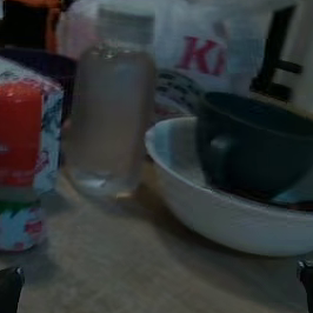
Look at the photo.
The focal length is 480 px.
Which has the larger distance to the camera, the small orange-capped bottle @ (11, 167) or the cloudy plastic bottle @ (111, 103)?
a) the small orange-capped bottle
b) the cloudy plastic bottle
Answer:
b
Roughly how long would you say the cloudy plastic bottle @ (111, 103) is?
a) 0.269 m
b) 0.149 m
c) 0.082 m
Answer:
b
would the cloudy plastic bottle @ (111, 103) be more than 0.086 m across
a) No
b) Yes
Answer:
a
